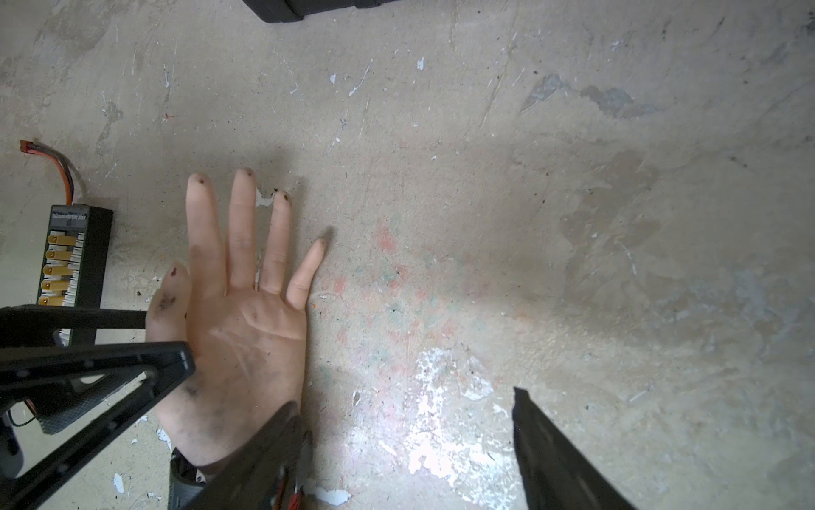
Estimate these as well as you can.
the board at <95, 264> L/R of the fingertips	Left
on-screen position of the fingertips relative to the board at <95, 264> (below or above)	Below
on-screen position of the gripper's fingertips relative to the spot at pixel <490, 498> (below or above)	Above
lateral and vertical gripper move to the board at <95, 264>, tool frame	310 millimetres to the left / 48 millimetres down
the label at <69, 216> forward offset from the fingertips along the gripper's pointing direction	205 millimetres
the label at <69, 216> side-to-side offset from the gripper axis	338 millimetres to the left
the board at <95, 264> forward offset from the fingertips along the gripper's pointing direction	184 millimetres
